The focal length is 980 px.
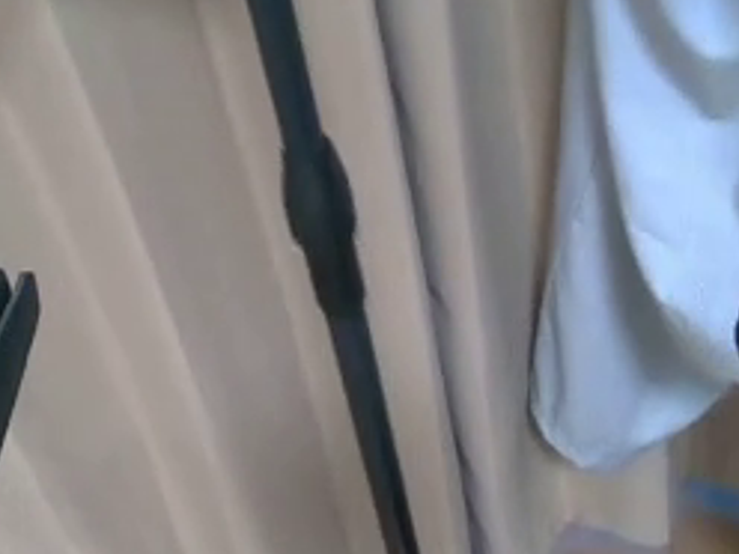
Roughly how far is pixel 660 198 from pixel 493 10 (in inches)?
7.33

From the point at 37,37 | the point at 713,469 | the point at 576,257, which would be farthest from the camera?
the point at 713,469

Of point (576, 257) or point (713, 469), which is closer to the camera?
point (576, 257)

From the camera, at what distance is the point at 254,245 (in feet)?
2.636

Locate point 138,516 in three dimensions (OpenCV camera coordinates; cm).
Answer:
(-23.3, 24.1, 93.5)

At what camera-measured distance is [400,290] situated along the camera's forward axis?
0.896 meters

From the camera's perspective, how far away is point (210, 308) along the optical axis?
32.43 inches

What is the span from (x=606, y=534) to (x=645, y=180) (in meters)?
0.640

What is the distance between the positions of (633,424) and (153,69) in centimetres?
58.1

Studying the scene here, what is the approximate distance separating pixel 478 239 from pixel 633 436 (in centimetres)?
29.1

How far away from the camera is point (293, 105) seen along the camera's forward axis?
53.1 cm

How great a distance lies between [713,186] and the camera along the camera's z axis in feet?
2.338

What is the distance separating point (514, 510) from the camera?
108.4 cm

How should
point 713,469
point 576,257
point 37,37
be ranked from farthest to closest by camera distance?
point 713,469
point 576,257
point 37,37

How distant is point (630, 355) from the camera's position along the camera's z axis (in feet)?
3.003

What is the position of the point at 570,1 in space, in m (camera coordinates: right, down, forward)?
(0.147, -0.204, 0.738)

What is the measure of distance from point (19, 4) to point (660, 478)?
837 mm

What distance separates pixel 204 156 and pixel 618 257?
14.27 inches

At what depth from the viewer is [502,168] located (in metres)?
0.809

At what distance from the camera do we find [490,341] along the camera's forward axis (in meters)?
0.916

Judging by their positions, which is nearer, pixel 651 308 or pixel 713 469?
pixel 651 308

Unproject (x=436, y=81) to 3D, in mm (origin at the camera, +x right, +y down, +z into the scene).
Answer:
(49, -149, 756)
